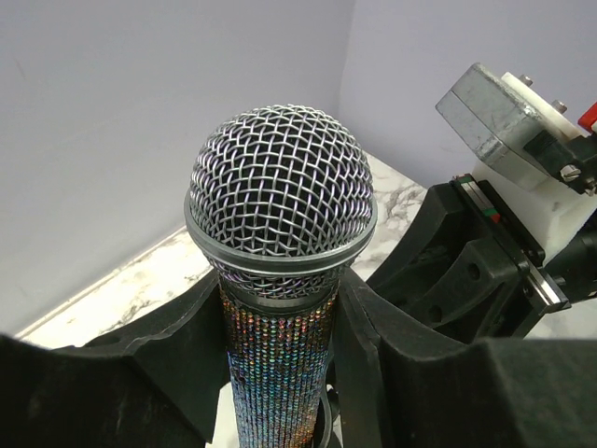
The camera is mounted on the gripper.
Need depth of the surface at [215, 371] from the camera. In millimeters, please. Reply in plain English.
The surface at [215, 371] has a depth from the camera of 115 mm.

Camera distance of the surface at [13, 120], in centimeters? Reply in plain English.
The camera sees the surface at [13, 120] at a depth of 36 cm.

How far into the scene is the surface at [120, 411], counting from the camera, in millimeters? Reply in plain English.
The surface at [120, 411] lies at roughly 57 mm from the camera.

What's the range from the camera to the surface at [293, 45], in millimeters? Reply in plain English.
In this image, the depth of the surface at [293, 45] is roughly 604 mm.

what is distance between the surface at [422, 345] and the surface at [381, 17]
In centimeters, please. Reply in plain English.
The actual distance between the surface at [422, 345] and the surface at [381, 17] is close to 71 cm.

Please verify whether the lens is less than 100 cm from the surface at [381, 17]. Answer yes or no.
yes

